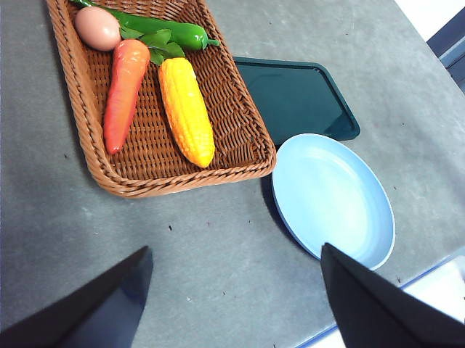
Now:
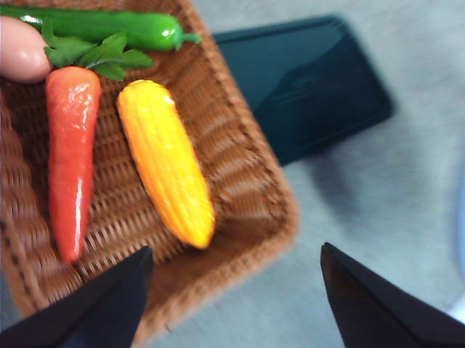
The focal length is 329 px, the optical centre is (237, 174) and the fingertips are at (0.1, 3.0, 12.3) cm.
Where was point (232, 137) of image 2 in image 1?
[234, 106]
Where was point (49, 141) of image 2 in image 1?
[111, 80]
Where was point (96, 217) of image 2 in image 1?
[131, 138]
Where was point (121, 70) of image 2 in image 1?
[162, 58]
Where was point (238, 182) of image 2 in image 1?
[236, 137]
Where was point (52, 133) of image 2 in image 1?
[115, 74]
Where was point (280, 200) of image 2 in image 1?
[265, 147]
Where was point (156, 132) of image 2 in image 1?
[184, 84]
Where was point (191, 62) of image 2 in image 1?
[212, 59]
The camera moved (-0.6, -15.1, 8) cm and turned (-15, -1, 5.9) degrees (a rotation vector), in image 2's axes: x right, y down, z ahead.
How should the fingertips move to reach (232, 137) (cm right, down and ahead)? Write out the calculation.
Match in image 1: (234, 106)
Lens distortion: small
Without the rotation = (234, 106) rotated by (15, 1, -5.9) degrees = (227, 9)
Parallax in y = 9 - 137 = -128 px
Pixels from centre = 9 - 174 = -165 px
Depth = (focal length * move down - pixels from centre * move ahead) / parallax = (329 * (-15.1) - (-165) * 8) / (-128) = (-4967.9 - (-1320)) / (-128) = -3647.9 / (-128) = 28.5 cm
Right of the camera = (x - centre x) * depth / focal length = (232 - 237) * 28.5 / 329 = -0.4 cm
Down from the camera = (y - centre y) * depth / focal length = (137 - 174) * 28.5 / 329 = -3.2 cm
From the fingertips = (right, down, depth) - fingertips = (-0.4, -3.2, 28.5) - (0.1, 3.0, 12.3) = (-0.5, -6.2, 16.2) cm
Would closing now pinch that exact spot? no
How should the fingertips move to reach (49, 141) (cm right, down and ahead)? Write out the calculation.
Match in image 1: (111, 80)
Lens distortion: small
Without the rotation = (111, 80) rotated by (15, 1, -5.9) degrees = (89, -6)
Parallax in y = -6 - 141 = -147 px
Pixels from centre = -6 - 174 = -180 px
Depth = (focal length * move down - pixels from centre * move ahead) / parallax = (329 * (-15.1) - (-180) * 8) / (-147) = (-4967.9 - (-1440)) / (-147) = -3527.9 / (-147) = 24.0 cm
Right of the camera = (x - centre x) * depth / focal length = (49 - 237) * 24.0 / 329 = -13.7 cm
Down from the camera = (y - centre y) * depth / focal length = (141 - 174) * 24.0 / 329 = -2.4 cm
From the fingertips = (right, down, depth) - fingertips = (-13.7, -2.4, 24.0) - (0.1, 3.0, 12.3) = (-13.8, -5.4, 11.7) cm
Would closing now pinch that exact spot? no
